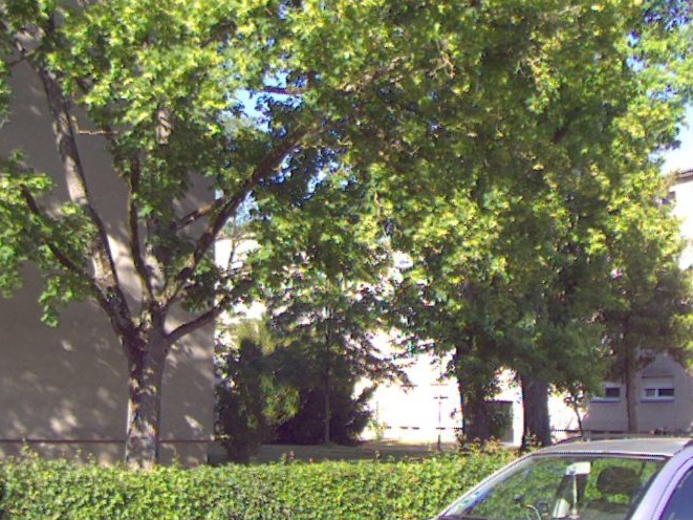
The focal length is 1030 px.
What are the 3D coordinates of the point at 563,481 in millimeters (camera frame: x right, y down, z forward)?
(1405, 1404, 6876)

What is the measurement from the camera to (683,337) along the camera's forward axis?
40768 millimetres

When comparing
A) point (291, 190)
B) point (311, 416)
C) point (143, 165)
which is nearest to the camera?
point (143, 165)

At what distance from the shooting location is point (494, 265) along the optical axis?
35.9 feet

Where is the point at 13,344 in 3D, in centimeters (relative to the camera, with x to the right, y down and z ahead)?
(-601, 142, 1800)

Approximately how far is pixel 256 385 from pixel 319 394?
2416 centimetres

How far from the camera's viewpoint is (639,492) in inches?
214

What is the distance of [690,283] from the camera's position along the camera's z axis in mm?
47667

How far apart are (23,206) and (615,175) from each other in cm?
881

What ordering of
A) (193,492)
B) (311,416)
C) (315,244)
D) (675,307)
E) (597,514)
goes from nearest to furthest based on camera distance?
(597,514) → (193,492) → (315,244) → (675,307) → (311,416)

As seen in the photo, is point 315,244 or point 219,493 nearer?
point 219,493

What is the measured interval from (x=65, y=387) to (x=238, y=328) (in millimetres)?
29460

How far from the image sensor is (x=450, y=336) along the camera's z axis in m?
25.4

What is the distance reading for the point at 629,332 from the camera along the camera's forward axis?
4014cm

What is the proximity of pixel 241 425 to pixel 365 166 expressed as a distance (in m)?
11.3

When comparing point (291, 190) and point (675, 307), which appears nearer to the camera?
point (291, 190)

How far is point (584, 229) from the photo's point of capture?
1586cm

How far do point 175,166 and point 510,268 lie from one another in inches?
182

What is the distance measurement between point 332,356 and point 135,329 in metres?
22.9

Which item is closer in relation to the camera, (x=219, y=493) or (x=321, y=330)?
(x=219, y=493)

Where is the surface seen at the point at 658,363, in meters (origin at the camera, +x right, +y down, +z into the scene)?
(13.88, 4.59, 48.55)

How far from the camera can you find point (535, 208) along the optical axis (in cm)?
1563

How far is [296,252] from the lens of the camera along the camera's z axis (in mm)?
15866
